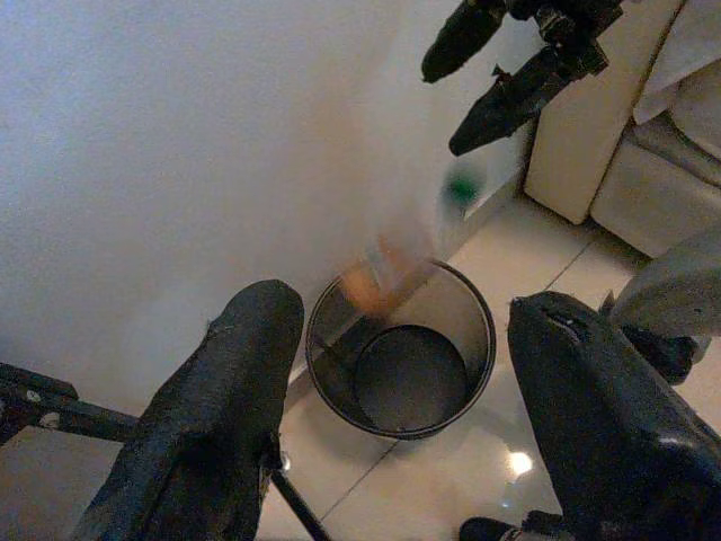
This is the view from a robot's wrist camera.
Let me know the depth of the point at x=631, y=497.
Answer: 6.2 centimeters
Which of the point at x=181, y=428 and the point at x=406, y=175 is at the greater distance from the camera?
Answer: the point at x=406, y=175
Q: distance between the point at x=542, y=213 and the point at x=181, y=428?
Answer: 92.1 centimeters
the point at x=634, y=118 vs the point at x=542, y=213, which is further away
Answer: the point at x=542, y=213
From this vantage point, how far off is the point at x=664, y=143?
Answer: 67.0 centimeters
